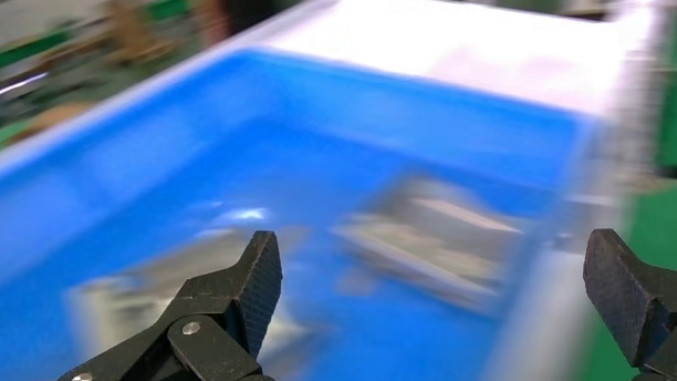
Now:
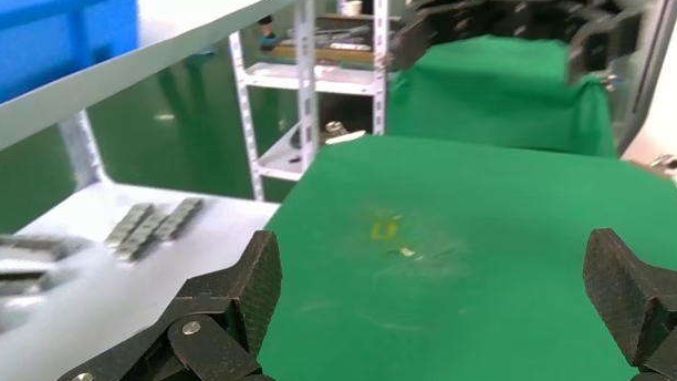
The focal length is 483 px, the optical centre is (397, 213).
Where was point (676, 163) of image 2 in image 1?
out of view
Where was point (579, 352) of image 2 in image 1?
out of view
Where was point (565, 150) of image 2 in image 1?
out of view
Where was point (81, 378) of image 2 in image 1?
on the gripper
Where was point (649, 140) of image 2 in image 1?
out of view
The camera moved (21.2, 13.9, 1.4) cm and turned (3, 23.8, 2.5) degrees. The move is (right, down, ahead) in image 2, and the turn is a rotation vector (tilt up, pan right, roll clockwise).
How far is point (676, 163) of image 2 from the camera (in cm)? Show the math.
Match in image 1: out of view, so can't triangulate
Estimated depth ≈ 176.1 cm
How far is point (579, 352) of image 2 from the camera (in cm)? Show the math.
Match in image 1: out of view, so can't triangulate
Estimated depth ≈ 48.5 cm
